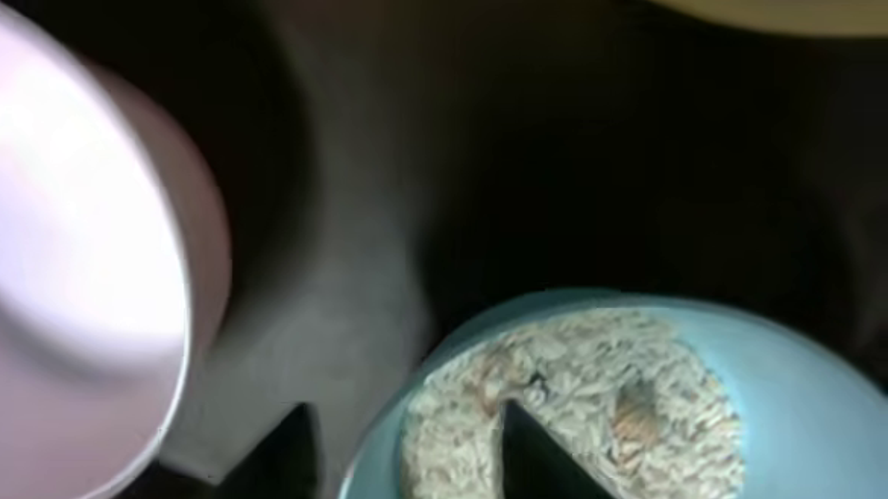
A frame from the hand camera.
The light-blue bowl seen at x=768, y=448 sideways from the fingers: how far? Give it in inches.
Right 3.5 in

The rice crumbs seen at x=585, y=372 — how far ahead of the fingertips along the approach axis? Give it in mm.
38 mm

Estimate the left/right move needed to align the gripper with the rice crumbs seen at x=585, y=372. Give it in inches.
Right 2.0 in

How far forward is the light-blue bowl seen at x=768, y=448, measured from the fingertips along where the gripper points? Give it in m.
0.017 m

